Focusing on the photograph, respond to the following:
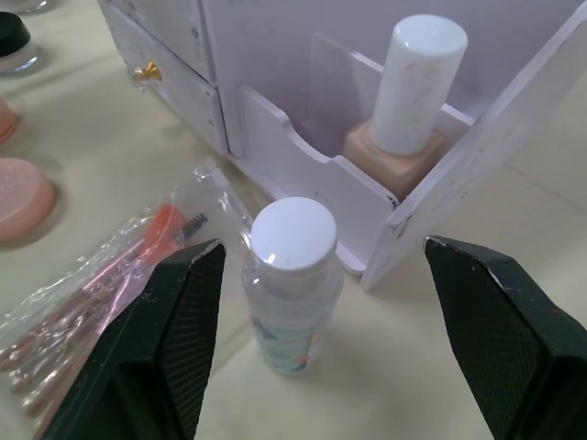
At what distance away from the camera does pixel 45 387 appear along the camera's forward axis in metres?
0.161

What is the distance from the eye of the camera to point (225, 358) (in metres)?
0.170

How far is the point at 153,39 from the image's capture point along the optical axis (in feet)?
0.690

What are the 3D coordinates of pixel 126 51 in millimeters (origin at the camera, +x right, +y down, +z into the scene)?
(-127, -126, 271)

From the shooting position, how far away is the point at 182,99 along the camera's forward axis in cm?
22.9

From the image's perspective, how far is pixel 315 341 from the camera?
13.2cm

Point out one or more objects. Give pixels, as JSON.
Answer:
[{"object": "clear bottle", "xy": [292, 285]}]

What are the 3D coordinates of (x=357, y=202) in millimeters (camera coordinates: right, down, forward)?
(28, -7, 157)

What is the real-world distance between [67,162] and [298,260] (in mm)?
221

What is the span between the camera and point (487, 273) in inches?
2.80

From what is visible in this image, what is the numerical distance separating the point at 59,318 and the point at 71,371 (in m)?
0.029

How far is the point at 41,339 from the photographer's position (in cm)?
17.2

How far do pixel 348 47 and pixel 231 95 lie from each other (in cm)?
6.6

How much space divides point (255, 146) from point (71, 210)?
11.9cm

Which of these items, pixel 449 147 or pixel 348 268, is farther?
pixel 348 268

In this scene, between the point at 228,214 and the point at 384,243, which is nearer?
the point at 384,243

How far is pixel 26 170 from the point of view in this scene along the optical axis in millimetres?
219

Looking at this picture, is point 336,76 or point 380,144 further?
point 336,76
